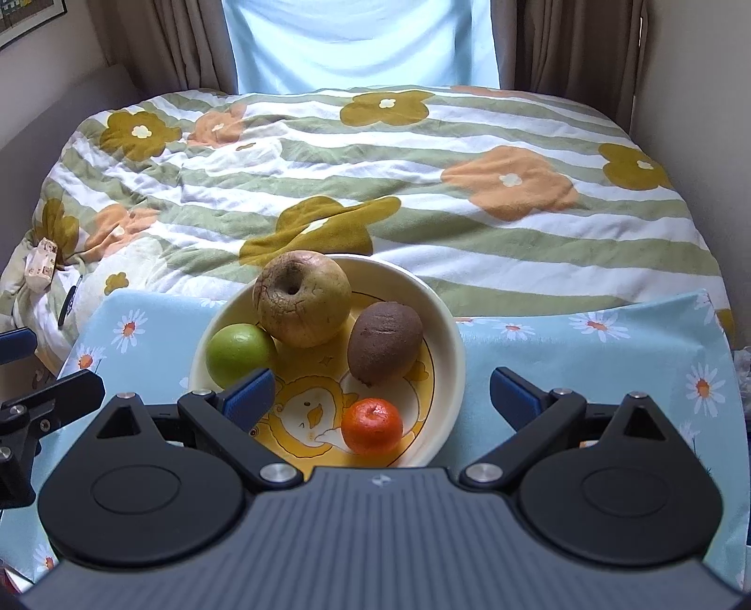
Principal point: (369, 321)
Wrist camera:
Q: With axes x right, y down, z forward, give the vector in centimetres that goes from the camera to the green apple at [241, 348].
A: (-9.4, 4.1, 22.2)
